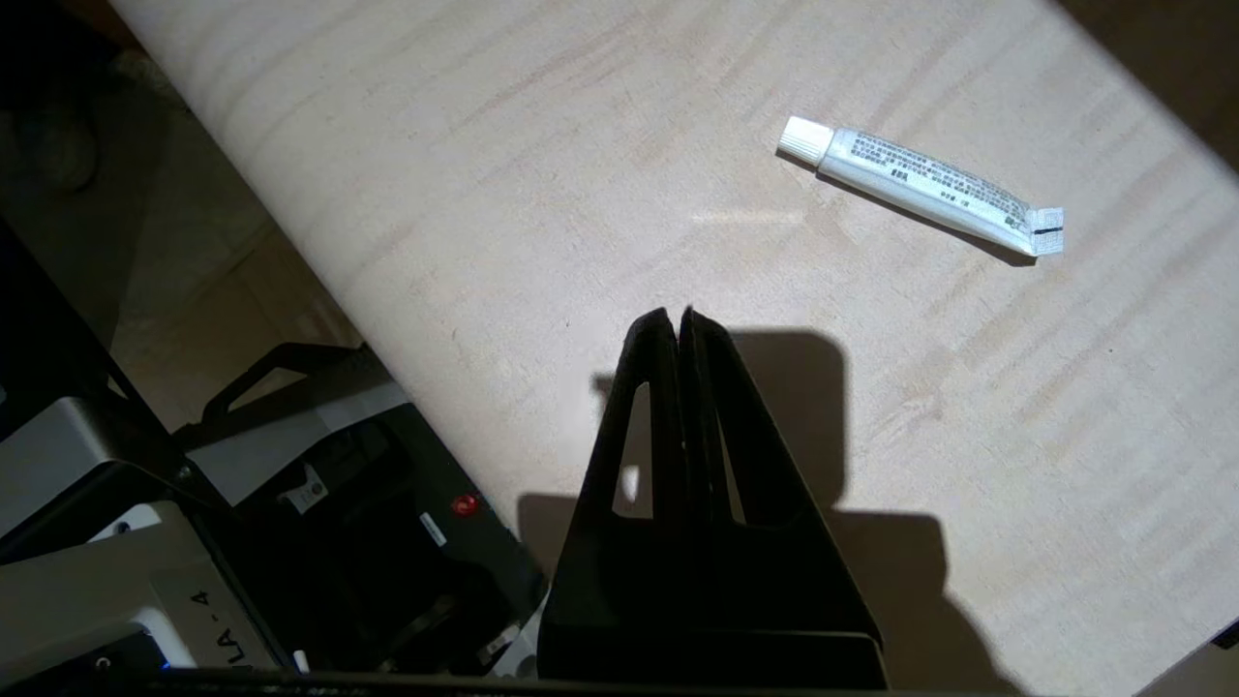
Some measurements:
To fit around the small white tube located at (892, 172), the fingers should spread 1.4 cm.
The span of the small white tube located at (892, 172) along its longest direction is 7.6 cm.
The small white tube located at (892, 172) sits 16.3 cm from the camera.
